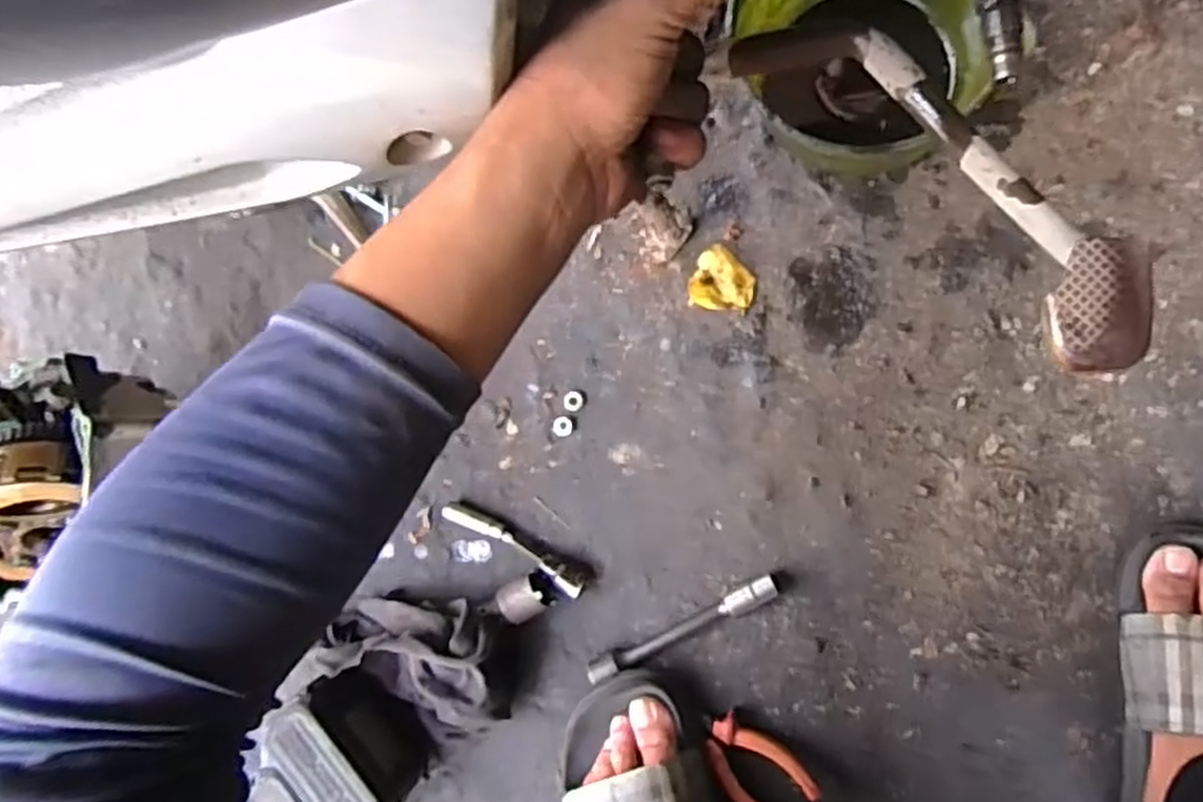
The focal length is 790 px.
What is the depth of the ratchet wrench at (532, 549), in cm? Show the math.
Edges: (449, 502), (584, 591)
True size across the view ~ 12.6 cm
Apparent size = sqrt((584 - 449)**2 + (591 - 502)**2) = 162 px
Depth = focal length * true size / apparent size = 790 * 12.6 / 162 = 61.4 cm
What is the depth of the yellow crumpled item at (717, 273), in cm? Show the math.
Edges: (687, 283), (757, 283)
True size across the view ~ 5.4 cm
Apparent size = 757 - 687 = 70 px
Depth = focal length * true size / apparent size = 790 * 5.4 / 70 = 60.9 cm
